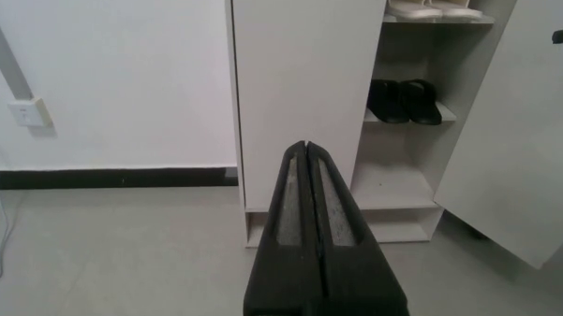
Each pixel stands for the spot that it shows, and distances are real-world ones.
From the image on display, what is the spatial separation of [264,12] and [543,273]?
886mm

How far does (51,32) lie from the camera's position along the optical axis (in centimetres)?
68.0

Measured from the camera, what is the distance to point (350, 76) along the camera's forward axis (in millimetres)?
523

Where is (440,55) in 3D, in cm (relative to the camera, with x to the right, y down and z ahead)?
(37.7, -24.2, 72.7)

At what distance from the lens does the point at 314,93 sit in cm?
53.1

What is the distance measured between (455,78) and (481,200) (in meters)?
0.268

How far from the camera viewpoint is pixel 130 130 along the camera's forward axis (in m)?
0.823

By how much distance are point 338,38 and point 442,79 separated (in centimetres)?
36.7

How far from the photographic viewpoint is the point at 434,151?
755 millimetres

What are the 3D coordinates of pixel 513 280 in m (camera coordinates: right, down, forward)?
(0.561, 0.298, 0.726)

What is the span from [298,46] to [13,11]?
0.635m

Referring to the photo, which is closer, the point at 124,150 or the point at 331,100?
the point at 331,100

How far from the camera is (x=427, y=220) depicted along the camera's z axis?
792mm

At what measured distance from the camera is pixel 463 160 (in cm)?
63.6

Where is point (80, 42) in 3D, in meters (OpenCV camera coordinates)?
(-0.457, -0.263, 0.695)

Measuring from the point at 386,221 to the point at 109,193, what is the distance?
31.74 inches

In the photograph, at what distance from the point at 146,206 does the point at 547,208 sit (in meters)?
0.922

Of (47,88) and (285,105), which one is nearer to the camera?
(285,105)

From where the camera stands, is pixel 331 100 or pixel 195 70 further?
pixel 195 70

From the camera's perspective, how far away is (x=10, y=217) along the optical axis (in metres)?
0.840

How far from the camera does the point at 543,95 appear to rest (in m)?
0.495
